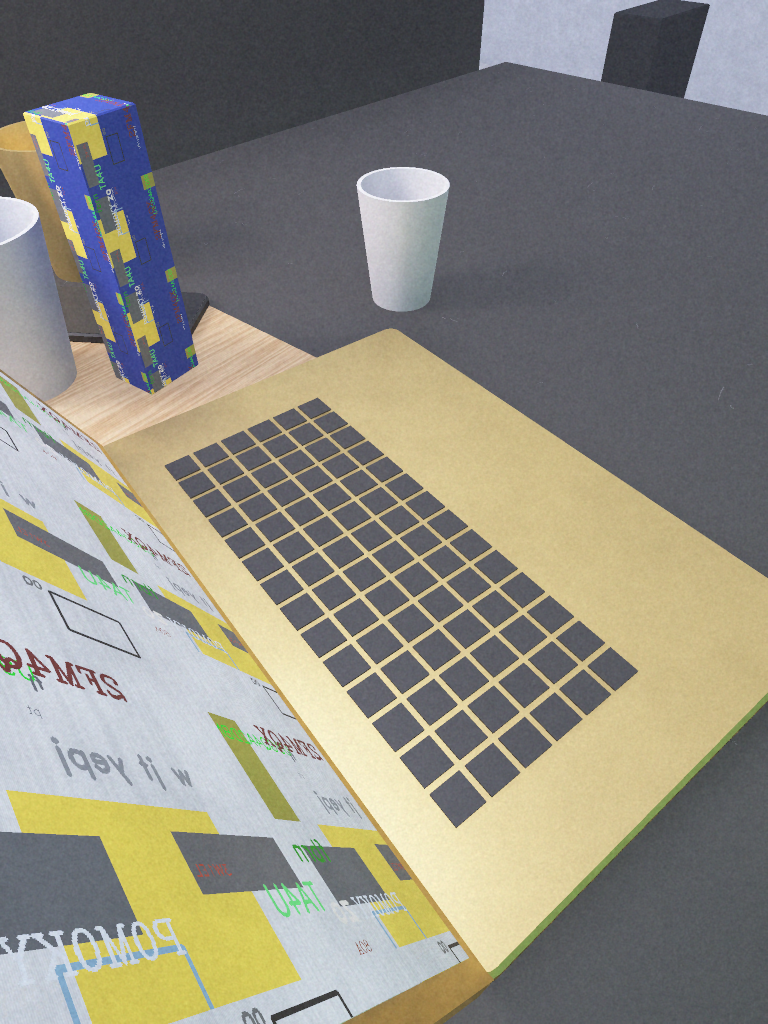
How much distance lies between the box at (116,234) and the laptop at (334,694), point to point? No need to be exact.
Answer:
0.30 m
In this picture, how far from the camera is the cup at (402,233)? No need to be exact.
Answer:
0.50 m
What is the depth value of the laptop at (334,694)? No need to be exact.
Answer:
0.30 m
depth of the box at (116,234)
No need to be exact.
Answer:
0.40 m
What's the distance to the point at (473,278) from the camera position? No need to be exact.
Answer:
0.59 m
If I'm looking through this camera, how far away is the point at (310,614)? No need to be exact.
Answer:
0.32 m
